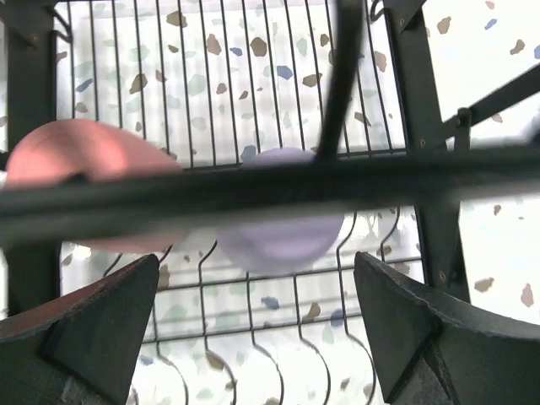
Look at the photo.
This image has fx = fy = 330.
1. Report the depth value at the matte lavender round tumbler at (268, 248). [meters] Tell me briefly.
0.144 m from the camera.
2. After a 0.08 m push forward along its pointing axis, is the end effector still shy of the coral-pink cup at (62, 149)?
nope
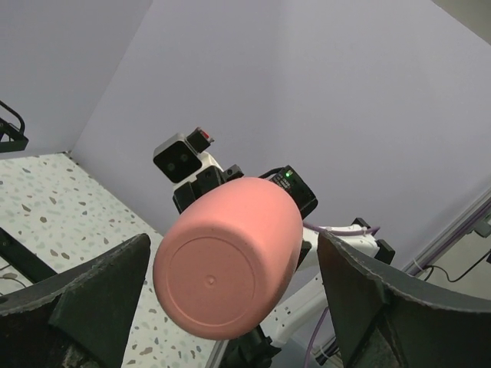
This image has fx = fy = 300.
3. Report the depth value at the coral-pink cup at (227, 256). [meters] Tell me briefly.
0.118 m from the camera.
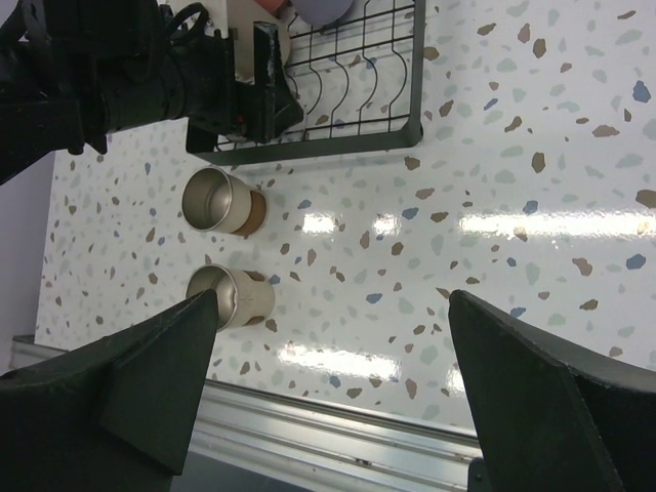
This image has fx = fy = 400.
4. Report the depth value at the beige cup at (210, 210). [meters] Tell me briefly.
0.518 m from the camera.
